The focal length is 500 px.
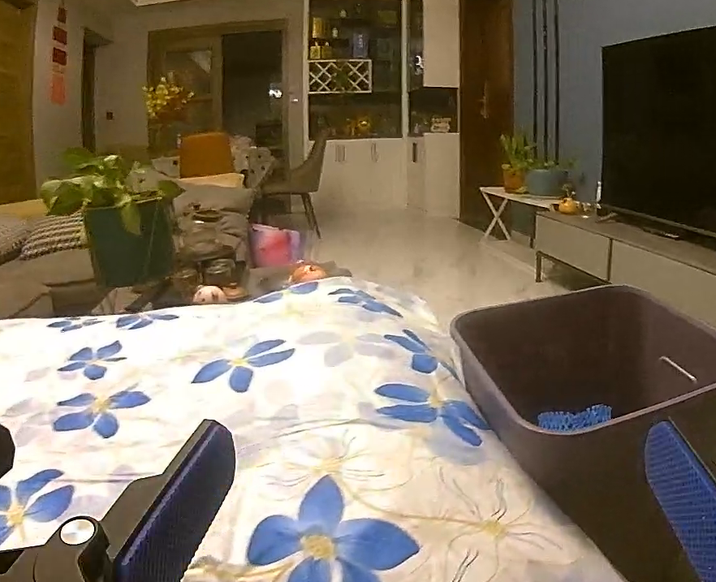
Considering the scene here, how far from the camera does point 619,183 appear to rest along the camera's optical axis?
213.0cm

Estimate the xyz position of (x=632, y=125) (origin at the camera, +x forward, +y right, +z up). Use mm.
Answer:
(1960, 1231, 772)

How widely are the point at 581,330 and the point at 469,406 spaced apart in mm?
212

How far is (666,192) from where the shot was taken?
71.64 inches

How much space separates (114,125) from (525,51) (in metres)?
4.133

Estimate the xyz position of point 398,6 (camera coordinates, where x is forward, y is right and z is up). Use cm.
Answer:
(475.8, 33.4, 303.3)

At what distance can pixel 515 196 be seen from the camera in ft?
9.180

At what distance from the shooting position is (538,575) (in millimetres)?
213

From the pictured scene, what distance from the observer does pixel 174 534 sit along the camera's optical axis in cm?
8.5

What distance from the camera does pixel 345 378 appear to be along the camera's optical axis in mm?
418

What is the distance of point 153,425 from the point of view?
1.188 feet

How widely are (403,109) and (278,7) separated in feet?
5.825

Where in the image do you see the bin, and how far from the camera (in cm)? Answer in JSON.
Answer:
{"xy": [604, 359], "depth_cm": 51.4}

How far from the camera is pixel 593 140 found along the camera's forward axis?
8.309ft

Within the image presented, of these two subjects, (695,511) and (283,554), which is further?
(283,554)

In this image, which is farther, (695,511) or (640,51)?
(640,51)

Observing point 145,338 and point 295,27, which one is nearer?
point 145,338

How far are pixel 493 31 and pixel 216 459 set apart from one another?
169.98 inches
